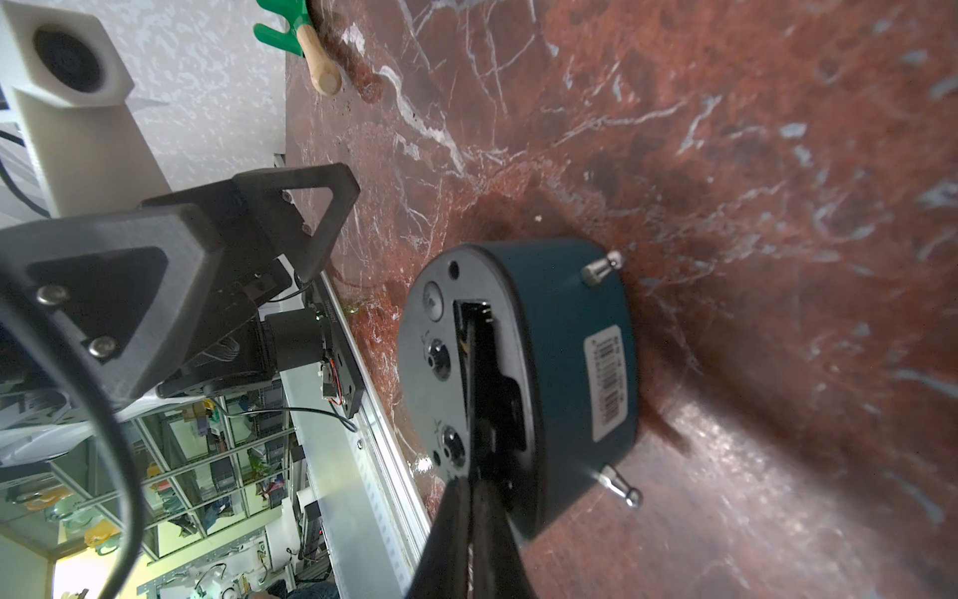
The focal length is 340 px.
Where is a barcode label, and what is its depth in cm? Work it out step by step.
Location: (603, 344)
Edges: (602, 330), (611, 430)
Size in pixels = √((611 - 602)² + (430 - 330)²) = 100 px
Physical size ≈ 2.8 cm
Depth = focal length · physical size / size in pixels = 340 · 2.8 / 100 = 9.5 cm
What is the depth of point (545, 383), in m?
0.086
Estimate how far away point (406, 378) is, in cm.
13.3
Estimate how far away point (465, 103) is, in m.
0.165
